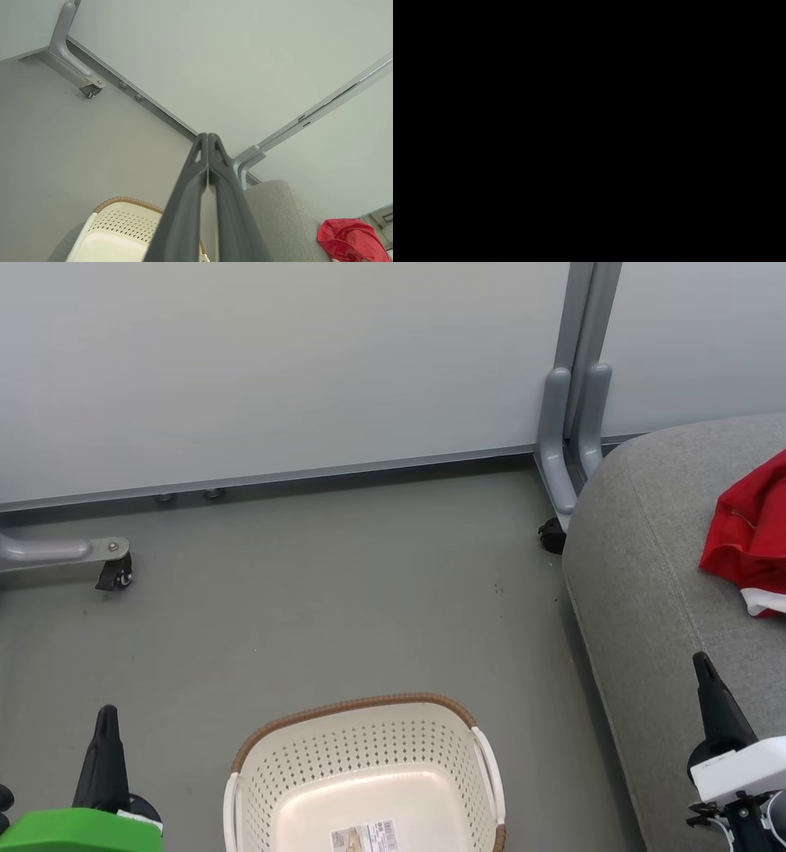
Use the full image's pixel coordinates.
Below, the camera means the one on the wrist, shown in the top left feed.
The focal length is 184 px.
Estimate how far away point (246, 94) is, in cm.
79.6
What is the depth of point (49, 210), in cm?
43.8
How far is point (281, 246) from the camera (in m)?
0.51
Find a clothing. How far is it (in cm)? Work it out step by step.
Pixel: (352, 245)
Edge pixels: (319, 243), (382, 243)
Apparent size = 382 − 319 = 63 px
True size ≈ 15.8 cm
Depth = focal length × true size ÷ apparent size = 184 × 15.8 ÷ 63 = 46.1 cm
